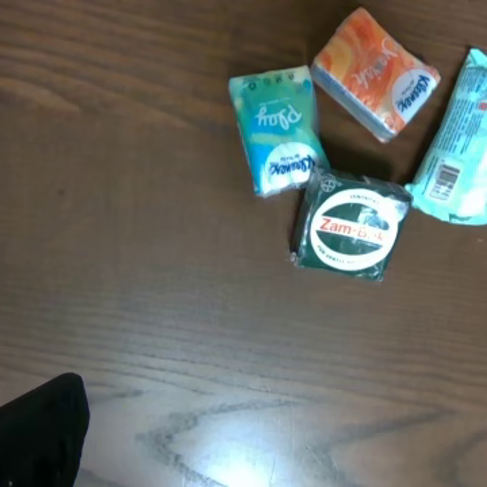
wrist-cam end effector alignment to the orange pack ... right by 5.2 cm and up by 4.3 cm
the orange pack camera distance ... 28.4 cm
